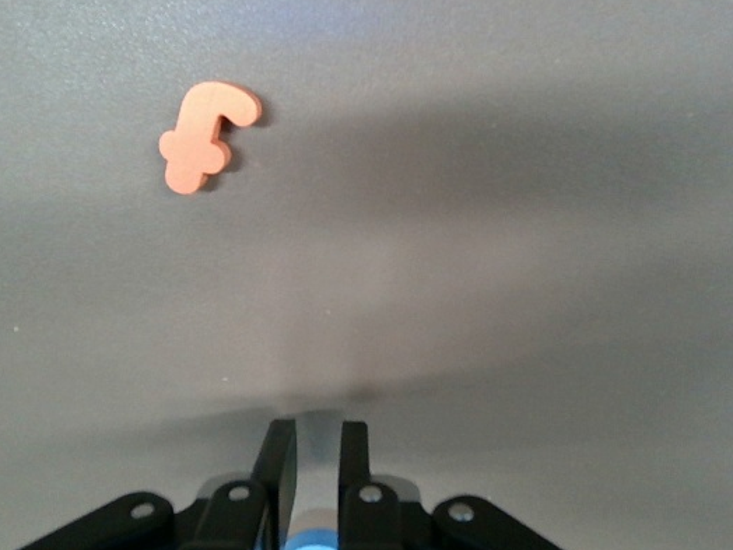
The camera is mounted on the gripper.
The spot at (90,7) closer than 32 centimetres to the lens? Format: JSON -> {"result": true}
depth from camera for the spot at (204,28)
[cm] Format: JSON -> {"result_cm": 13.3}
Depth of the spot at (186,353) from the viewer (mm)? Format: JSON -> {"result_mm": 163}
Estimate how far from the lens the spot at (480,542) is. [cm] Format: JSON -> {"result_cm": 10.2}
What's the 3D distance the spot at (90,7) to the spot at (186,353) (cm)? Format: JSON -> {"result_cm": 9.7}
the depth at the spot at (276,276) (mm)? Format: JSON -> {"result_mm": 155}
